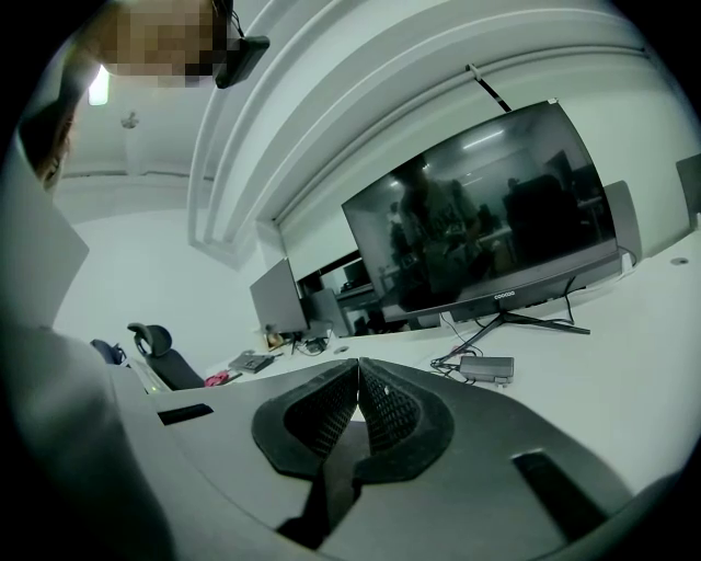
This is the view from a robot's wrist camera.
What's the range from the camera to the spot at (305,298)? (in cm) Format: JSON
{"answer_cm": 86}
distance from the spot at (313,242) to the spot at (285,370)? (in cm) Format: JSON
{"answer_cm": 86}
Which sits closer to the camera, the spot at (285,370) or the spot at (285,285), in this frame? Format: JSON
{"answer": "spot at (285,370)"}
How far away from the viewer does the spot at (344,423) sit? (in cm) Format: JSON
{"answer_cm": 8}
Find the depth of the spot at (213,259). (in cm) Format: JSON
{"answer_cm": 153}
